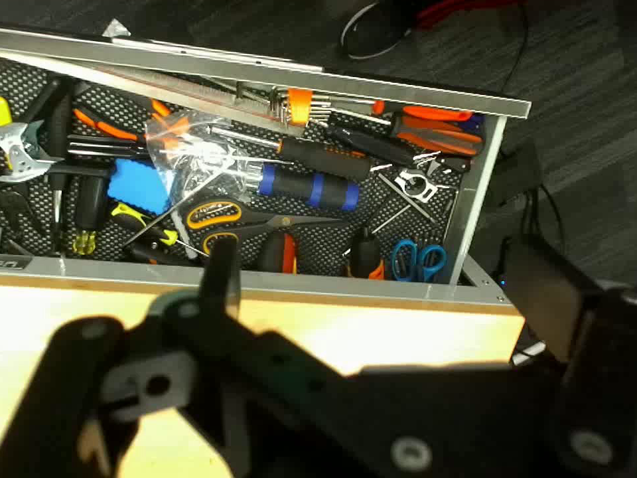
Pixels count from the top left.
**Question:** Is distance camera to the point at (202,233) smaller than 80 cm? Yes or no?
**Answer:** yes

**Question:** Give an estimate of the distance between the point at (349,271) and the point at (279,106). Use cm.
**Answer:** Straight line: 24.1 cm.

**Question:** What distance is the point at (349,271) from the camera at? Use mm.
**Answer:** The camera is 662 mm from the point at (349,271).

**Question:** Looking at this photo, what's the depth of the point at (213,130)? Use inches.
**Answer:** Estimated at 22.0 in.

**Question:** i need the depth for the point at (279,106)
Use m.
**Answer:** Somewhere near 0.549 m.

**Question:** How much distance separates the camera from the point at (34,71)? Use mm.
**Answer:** Close to 516 mm.

